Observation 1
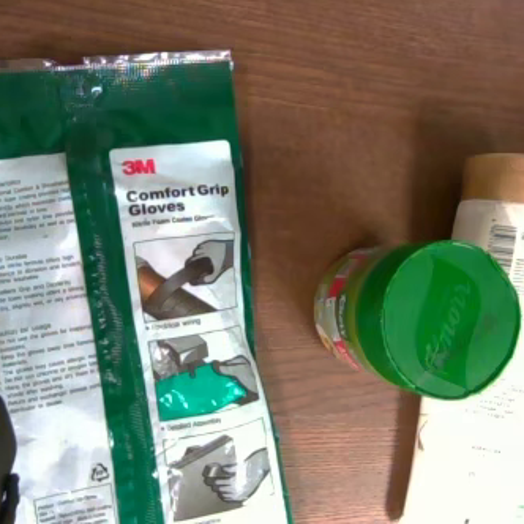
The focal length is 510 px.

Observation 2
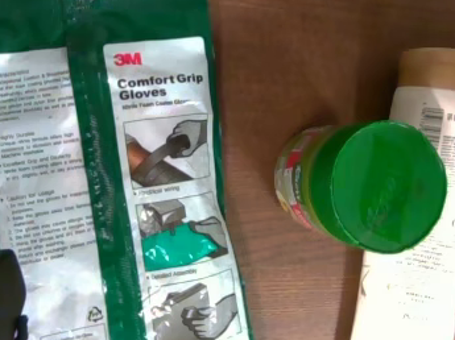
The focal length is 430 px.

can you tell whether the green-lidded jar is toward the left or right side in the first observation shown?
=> right
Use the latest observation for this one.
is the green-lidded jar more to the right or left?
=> right
